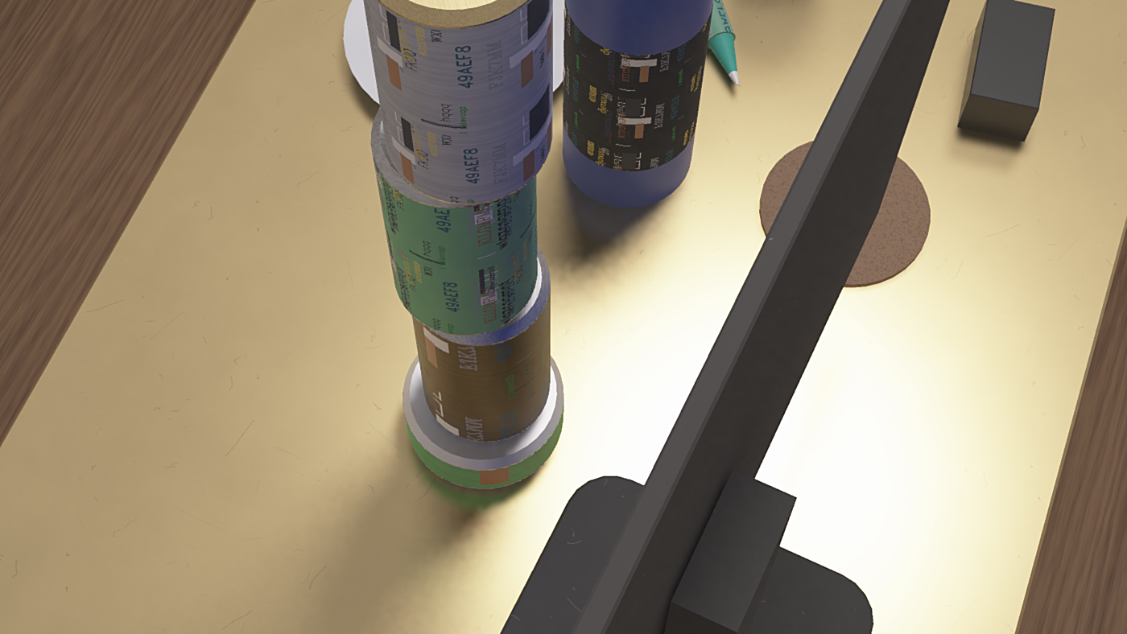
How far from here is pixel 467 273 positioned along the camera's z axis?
72.1 cm

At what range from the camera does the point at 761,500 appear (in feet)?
2.011

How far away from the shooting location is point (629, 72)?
2.857 ft

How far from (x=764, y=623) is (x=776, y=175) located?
270 mm

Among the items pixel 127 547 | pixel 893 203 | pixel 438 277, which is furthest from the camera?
pixel 893 203

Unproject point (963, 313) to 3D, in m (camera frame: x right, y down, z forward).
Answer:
(0.224, -0.002, 0.962)

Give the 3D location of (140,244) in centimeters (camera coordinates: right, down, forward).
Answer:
(-24.1, -4.1, 97.8)

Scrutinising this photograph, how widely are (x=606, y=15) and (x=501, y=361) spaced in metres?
0.178

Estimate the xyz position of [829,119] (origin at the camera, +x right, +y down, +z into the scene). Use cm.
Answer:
(7.9, -5.9, 51.3)

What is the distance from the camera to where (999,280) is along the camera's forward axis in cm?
97.2

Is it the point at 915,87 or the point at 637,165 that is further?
the point at 637,165

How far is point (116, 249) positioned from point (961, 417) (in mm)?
481

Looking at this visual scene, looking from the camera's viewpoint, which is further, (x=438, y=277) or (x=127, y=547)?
(x=127, y=547)

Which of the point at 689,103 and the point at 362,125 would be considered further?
the point at 362,125

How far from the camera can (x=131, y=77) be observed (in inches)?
75.12

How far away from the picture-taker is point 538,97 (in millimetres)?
625

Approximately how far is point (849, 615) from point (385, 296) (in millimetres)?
308

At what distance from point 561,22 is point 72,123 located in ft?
3.289

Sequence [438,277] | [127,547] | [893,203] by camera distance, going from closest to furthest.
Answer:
1. [438,277]
2. [127,547]
3. [893,203]

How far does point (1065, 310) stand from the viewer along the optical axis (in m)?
0.963

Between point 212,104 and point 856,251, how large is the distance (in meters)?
0.408

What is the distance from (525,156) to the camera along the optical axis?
0.649 m

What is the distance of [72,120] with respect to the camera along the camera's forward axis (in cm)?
188.2
